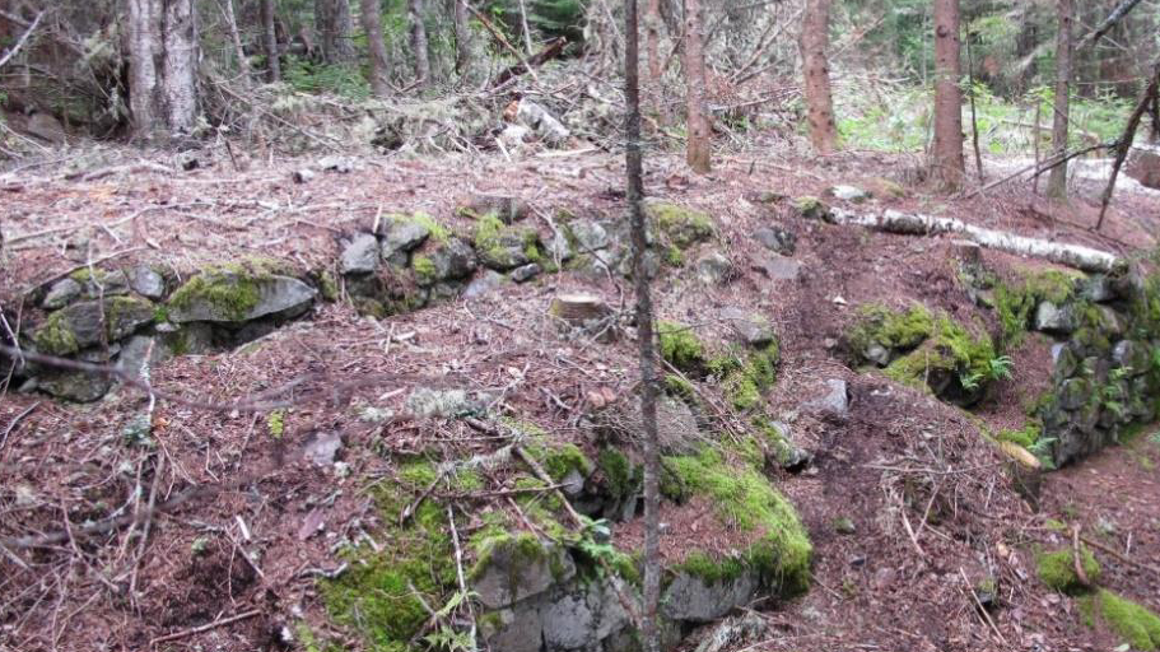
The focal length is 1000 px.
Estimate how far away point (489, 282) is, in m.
7.04
